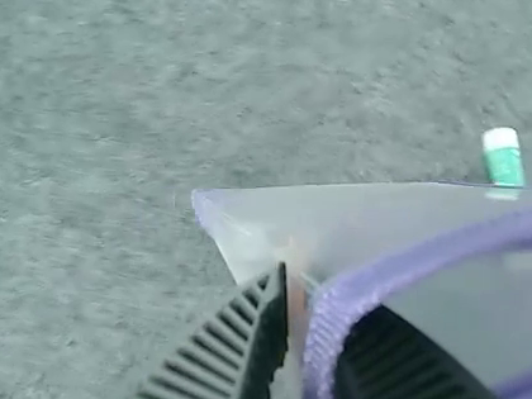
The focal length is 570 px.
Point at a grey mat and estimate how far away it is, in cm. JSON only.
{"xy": [123, 37], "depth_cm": 33.6}
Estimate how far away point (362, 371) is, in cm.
9.9
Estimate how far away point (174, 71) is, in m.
0.333
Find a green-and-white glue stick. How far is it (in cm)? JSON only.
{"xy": [502, 156], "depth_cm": 33.3}
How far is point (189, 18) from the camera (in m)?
0.349
